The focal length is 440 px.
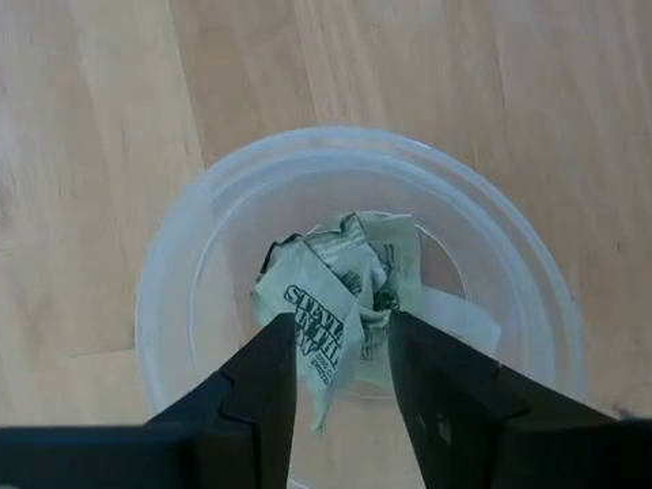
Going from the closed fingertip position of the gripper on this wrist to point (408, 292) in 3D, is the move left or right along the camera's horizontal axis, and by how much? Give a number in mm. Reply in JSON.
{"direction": "right", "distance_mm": 22}

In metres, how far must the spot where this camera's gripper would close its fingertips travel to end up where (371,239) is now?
0.037

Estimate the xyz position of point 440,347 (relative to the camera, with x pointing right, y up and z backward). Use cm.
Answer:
(2.2, -2.0, -8.5)

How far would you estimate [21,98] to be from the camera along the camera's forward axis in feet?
0.620

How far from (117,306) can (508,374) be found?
0.535 feet

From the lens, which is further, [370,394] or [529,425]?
[370,394]

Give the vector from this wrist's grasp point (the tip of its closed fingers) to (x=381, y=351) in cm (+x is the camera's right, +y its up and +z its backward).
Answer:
(1.4, -1.3, -3.0)

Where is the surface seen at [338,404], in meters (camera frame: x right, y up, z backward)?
(0.004, -0.058, -0.158)

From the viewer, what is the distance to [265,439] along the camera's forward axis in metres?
0.064

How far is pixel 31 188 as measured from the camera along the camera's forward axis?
0.630ft

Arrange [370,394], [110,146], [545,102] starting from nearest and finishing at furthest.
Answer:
[545,102]
[370,394]
[110,146]

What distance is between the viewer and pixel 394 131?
14.4cm

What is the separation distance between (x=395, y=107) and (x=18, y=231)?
0.180 meters

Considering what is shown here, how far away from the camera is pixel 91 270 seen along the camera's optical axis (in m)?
0.186

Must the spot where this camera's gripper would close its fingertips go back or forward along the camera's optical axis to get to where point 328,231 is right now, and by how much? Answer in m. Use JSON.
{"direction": "forward", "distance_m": 0.032}

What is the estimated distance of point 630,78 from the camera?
0.411 ft

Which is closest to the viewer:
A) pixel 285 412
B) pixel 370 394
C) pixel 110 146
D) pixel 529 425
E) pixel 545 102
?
pixel 529 425

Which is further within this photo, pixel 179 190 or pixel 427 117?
pixel 179 190

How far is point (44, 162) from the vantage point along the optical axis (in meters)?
0.188

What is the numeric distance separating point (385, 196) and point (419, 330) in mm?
62

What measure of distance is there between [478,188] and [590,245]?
0.035 m

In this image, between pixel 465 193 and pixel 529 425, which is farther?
pixel 465 193

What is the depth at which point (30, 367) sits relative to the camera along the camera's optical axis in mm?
203

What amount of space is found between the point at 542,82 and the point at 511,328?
74mm

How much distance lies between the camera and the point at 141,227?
0.176 metres

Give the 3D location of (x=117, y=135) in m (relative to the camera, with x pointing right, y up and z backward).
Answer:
(-0.086, 0.045, -0.176)

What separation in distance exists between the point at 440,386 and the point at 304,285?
0.211 feet
